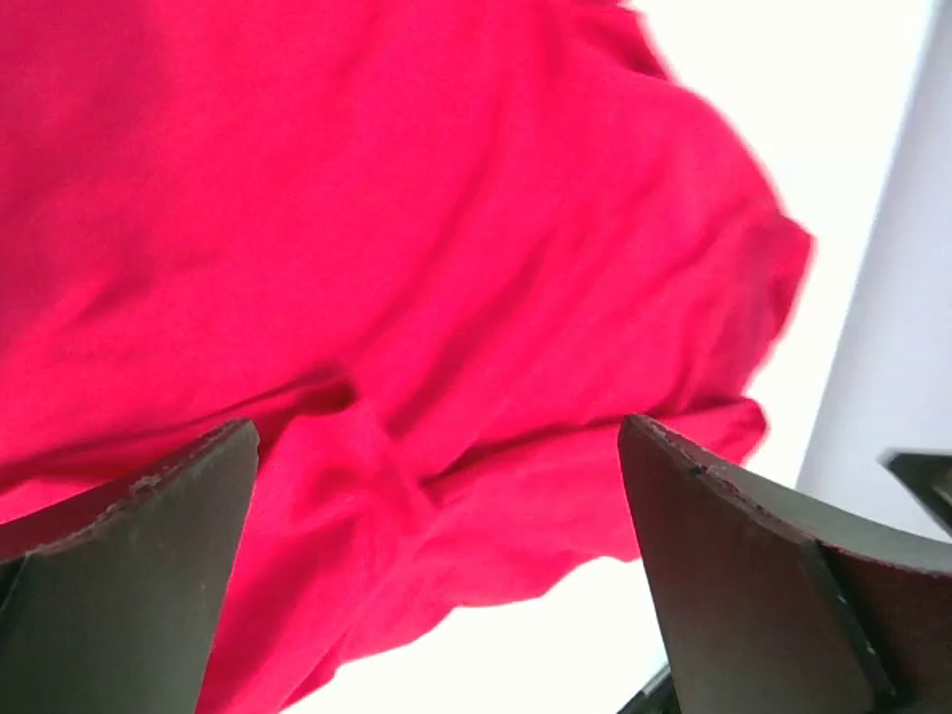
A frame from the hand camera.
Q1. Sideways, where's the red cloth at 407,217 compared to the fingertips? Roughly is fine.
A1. Left by 1 centimetre.

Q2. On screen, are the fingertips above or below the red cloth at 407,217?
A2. The fingertips appear below the red cloth at 407,217 in the picture.

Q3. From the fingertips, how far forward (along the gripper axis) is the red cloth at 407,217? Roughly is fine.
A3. 11 centimetres.

